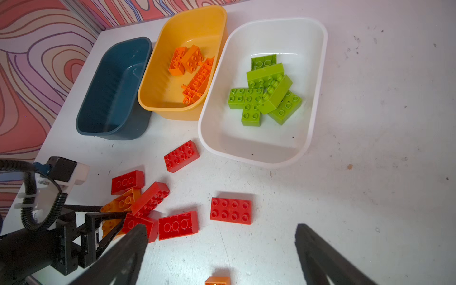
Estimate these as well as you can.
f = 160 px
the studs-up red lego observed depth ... 9.6 inches.
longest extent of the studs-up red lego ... 2.6 inches.
